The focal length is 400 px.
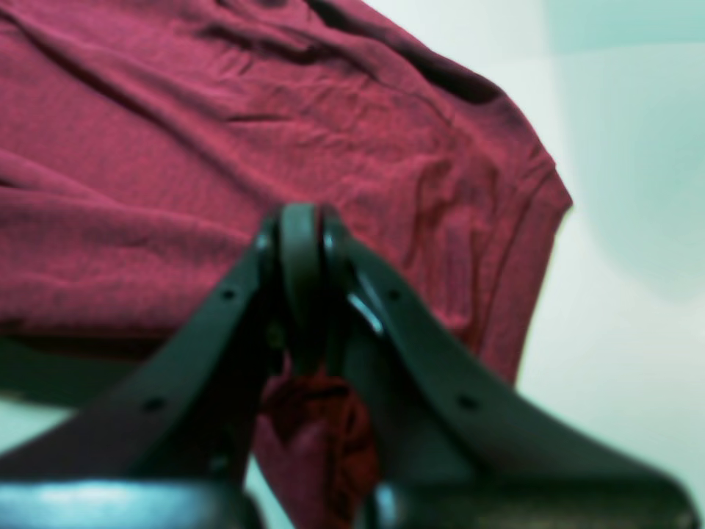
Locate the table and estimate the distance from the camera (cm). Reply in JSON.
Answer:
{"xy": [653, 331], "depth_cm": 18.5}

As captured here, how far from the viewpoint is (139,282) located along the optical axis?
0.15m

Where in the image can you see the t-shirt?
[64,183]

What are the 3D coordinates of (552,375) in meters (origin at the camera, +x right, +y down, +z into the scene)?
(0.080, 0.045, 0.170)

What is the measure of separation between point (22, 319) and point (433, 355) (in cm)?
15.6

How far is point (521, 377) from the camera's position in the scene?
0.17 m

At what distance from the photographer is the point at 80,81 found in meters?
0.21

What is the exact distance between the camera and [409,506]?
0.120 ft

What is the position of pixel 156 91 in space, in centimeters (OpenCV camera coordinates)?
(-11.0, -9.6, 21.5)

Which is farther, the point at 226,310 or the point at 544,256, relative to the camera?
the point at 544,256

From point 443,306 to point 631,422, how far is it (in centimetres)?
8.3

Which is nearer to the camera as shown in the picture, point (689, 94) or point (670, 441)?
point (670, 441)

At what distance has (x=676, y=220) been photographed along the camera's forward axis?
214mm

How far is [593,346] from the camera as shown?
17.8 centimetres

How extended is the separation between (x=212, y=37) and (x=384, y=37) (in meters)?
0.10

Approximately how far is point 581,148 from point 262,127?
17.3 centimetres

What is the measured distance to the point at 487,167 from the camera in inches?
8.41

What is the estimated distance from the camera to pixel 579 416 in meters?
0.17

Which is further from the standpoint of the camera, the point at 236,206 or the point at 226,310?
the point at 236,206
